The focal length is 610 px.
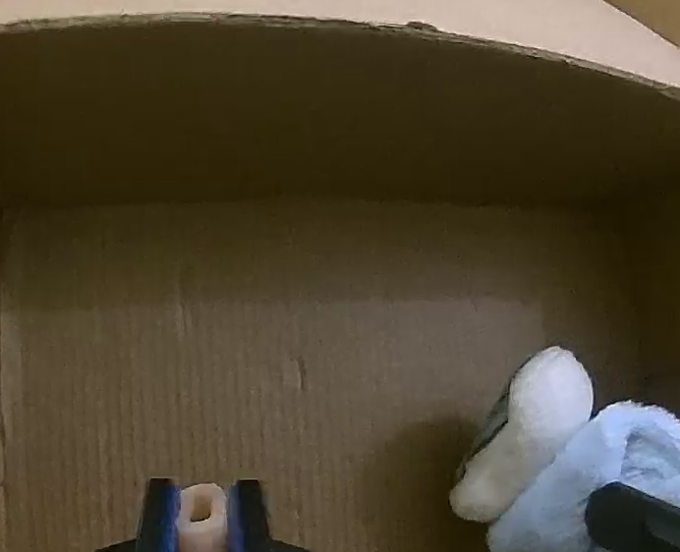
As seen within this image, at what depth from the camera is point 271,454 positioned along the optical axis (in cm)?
19.9

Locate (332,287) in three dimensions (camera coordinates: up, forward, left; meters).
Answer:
(-0.004, 0.223, 0.003)

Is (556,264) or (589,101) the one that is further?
(556,264)

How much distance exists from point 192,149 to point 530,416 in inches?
5.04

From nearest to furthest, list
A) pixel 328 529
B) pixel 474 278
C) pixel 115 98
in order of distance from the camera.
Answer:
1. pixel 115 98
2. pixel 328 529
3. pixel 474 278

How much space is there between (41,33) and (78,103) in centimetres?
2.9

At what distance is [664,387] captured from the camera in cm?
24.3

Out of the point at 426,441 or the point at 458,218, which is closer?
the point at 426,441

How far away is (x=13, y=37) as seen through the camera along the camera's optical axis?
111 mm

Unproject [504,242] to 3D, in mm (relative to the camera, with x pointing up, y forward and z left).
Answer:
(15, 251, -70)

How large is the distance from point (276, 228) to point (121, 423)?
0.09m

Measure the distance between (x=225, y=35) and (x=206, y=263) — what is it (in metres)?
0.10

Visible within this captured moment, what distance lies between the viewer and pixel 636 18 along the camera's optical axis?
0.25 m

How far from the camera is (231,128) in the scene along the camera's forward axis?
16.8 cm

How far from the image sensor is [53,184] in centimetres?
18.0

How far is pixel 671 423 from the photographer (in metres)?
0.16

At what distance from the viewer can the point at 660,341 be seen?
24.6cm

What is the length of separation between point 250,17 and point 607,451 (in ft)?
0.48

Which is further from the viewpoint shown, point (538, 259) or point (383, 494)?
point (538, 259)

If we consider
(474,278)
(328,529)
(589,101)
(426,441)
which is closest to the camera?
(589,101)

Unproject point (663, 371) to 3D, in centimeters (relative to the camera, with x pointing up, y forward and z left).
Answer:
(-3.8, 24.4, -14.8)

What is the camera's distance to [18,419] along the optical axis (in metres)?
0.18

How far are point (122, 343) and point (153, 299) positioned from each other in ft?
0.06
